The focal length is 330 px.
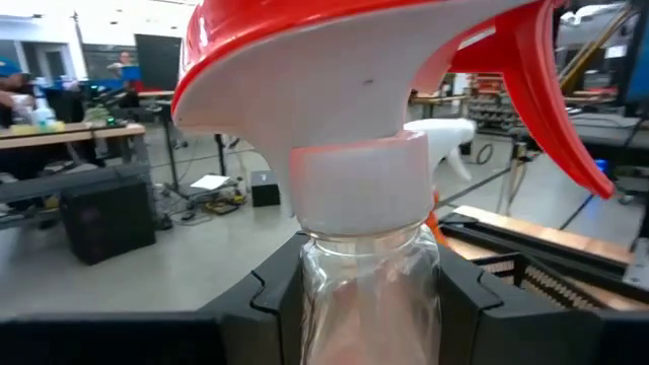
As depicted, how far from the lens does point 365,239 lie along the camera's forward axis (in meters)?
0.078

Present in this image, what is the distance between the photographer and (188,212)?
10.263 ft

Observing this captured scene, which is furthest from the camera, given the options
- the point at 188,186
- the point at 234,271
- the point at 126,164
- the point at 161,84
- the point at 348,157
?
the point at 188,186

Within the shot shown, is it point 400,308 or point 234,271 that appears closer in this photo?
point 400,308

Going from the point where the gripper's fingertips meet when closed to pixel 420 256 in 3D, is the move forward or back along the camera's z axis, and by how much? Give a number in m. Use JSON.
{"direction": "back", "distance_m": 0.029}

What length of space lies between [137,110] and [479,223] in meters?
2.781

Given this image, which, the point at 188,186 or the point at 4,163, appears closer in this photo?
the point at 4,163

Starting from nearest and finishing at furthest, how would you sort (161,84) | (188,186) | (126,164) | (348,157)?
(348,157)
(126,164)
(161,84)
(188,186)

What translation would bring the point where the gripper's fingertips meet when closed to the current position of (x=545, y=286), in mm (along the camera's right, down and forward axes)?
(287, 119, 335)

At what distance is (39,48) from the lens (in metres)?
3.612

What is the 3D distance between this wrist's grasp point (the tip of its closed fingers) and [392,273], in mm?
33

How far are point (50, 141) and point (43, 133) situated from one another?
76mm

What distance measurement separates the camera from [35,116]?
7.028 feet

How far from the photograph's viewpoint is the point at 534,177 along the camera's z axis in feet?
11.783

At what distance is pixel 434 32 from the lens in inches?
2.57

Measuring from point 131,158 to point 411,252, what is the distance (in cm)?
316.8

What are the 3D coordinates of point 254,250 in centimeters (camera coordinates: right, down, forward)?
(-53.9, 47.9, 241.1)

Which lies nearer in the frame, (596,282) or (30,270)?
(596,282)

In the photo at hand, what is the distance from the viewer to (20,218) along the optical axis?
7.608ft

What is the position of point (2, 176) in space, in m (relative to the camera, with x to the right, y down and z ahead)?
(-2.271, -0.062, 2.274)

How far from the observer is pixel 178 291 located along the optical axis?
6.411 feet

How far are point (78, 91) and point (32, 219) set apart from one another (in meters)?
0.977

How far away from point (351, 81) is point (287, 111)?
1.6 centimetres

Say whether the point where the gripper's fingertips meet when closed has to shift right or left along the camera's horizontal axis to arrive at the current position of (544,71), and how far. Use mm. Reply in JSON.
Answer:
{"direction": "right", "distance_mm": 40}

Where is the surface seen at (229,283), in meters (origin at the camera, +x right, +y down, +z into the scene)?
(-0.604, 0.604, 2.025)

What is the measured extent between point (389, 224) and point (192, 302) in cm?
205.5

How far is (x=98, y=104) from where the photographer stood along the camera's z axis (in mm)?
2354
